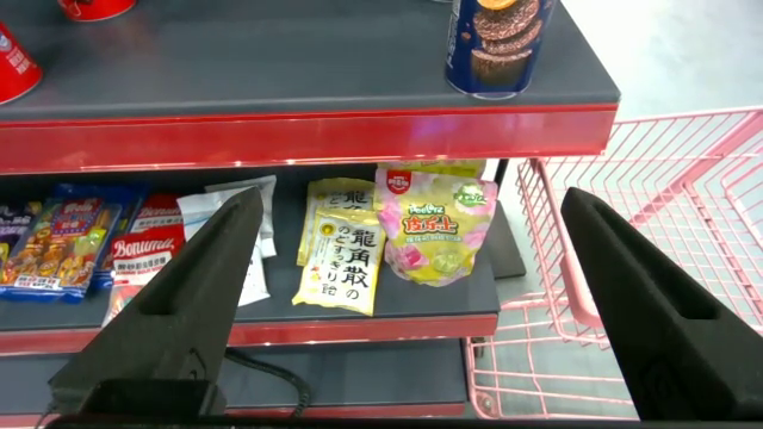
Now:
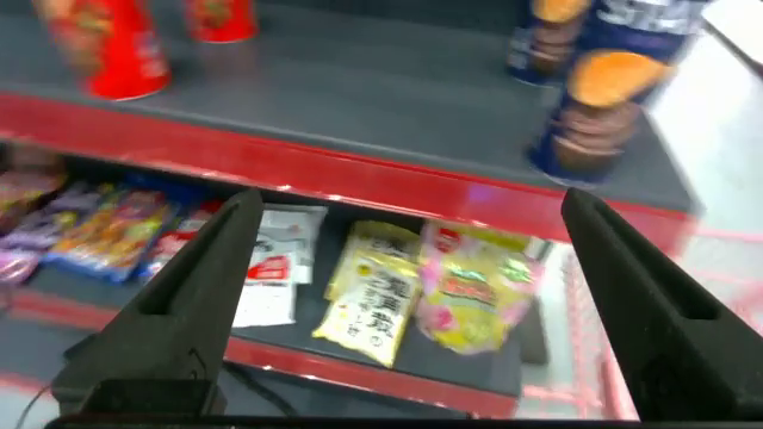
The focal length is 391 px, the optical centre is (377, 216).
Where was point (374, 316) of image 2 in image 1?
[346, 271]
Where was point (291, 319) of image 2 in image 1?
[266, 293]
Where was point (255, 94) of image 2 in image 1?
[150, 70]
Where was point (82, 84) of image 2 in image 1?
out of view
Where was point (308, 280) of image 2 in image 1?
[273, 252]
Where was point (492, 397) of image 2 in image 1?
[475, 318]
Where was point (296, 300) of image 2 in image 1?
[265, 274]
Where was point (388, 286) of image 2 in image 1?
[353, 239]
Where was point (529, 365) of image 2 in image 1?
[504, 280]
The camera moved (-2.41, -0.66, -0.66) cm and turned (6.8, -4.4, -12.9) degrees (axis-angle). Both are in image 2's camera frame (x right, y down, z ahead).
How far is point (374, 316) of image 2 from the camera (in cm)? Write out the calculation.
Same point in image 1: (346, 271)
Lens distortion: small
Without the rotation = (346, 271) rotated by (-6.8, 4.4, 12.9) degrees = (359, 313)
Disparity in x = 359 - 374 = -15 px
Pixels from centre = 359 - 377 = -18 px
Depth = (focal length · move right - pixels from centre · move ahead) / disparity = (391 · (-2.41) - (-18) · (-0.66)) / (-15) = (-942.31 - 11.88) / (-15) = -954.19 / (-15) = 63.6 cm
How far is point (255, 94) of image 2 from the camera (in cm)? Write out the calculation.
Same point in image 1: (150, 70)
Lens distortion: small
Without the rotation = (150, 70) rotated by (-6.8, 4.4, 12.9) degrees = (226, 85)
Disparity in x = 226 - 255 = -29 px
Pixels from centre = 226 - 377 = -151 px
Depth = (focal length · move right - pixels from centre · move ahead) / disparity = (391 · (-2.41) - (-151) · (-0.66)) / (-29) = (-942.31 - 99.66) / (-29) = -1041.97 / (-29) = 35.9 cm
